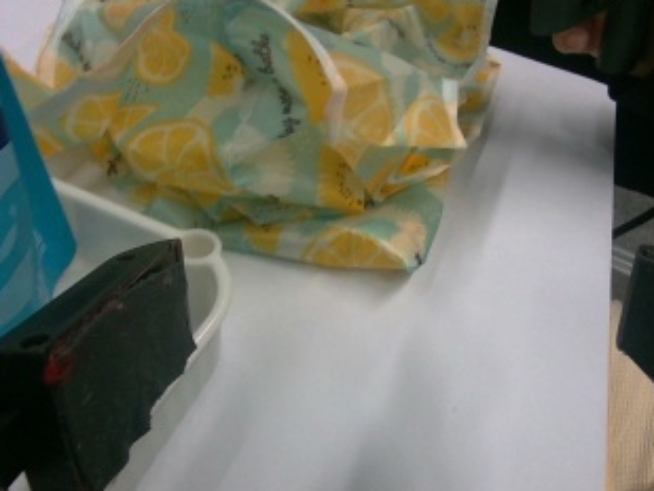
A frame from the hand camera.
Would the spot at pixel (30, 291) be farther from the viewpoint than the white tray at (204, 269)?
no
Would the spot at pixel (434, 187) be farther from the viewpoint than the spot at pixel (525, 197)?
no
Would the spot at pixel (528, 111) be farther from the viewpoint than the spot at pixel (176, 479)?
yes
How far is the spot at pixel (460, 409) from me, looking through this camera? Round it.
17 cm
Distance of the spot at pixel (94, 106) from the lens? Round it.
17 cm
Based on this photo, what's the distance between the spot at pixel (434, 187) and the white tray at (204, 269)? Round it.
13 cm
